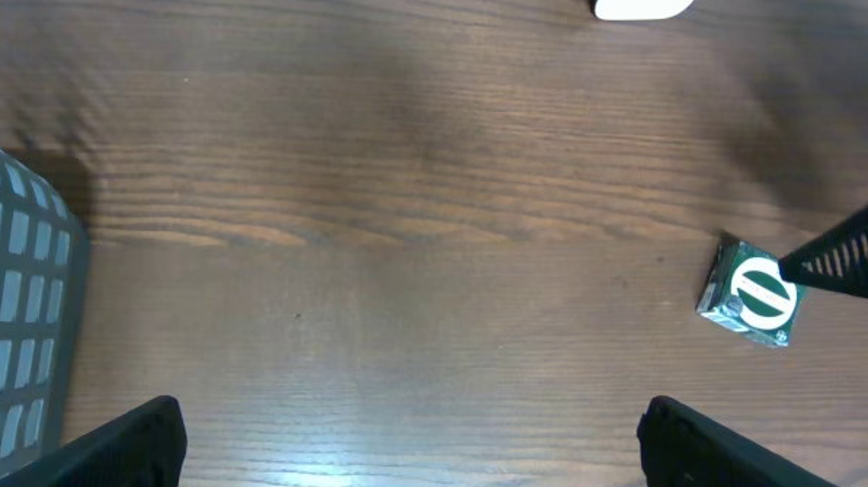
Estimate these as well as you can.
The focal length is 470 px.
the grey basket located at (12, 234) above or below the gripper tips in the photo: above
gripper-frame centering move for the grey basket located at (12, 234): 21.0 centimeters to the left and 2.5 centimeters down
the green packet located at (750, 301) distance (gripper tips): 38.0 centimeters
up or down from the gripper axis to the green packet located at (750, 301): down
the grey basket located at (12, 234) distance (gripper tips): 26.4 centimeters
